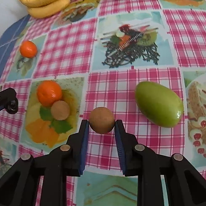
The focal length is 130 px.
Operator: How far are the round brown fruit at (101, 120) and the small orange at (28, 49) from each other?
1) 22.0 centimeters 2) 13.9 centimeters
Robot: 1)
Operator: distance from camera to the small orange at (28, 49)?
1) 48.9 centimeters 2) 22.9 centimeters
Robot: 2)
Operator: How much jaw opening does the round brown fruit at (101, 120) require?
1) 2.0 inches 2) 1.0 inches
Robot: 2)
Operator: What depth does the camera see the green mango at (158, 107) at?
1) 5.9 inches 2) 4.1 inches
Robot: 2)
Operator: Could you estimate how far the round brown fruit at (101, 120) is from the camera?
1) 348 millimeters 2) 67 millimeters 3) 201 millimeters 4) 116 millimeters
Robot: 4)
